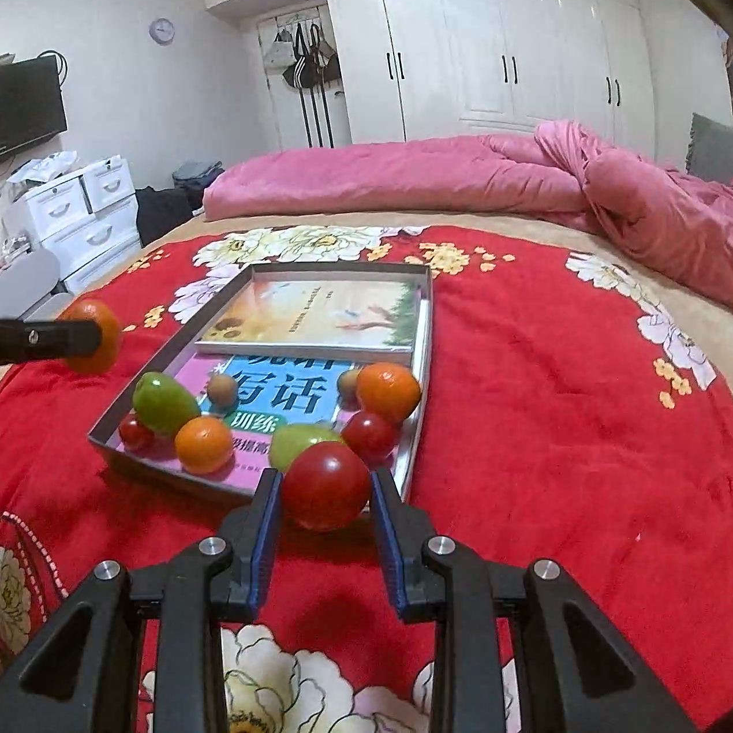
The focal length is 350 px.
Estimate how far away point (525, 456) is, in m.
0.199
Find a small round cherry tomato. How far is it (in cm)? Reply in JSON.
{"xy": [138, 437], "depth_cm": 23.2}
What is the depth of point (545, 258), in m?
0.387
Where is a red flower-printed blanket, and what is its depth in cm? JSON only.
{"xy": [584, 437], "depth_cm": 20.1}
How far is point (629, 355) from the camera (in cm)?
23.5
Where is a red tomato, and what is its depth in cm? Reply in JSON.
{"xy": [327, 483], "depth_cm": 10.9}
